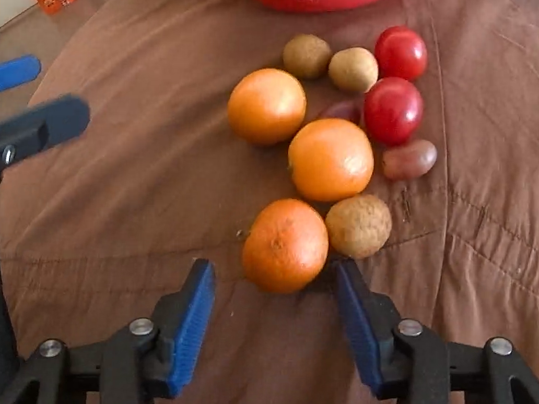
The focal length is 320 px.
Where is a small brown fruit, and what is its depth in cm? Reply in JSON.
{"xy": [358, 227], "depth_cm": 11.3}
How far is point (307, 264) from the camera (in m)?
0.104
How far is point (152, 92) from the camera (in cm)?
21.3
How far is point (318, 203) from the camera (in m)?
0.132
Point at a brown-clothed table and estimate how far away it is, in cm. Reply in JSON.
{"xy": [533, 116], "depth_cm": 13.4}
